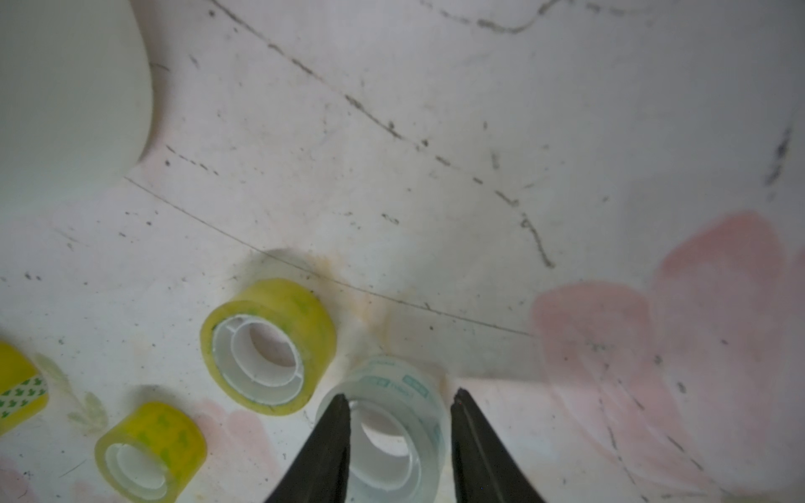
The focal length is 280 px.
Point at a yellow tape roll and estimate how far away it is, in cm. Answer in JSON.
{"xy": [275, 318], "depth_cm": 9.4}
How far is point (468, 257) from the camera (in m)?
0.094
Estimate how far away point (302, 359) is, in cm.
9.6
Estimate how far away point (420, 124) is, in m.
0.085
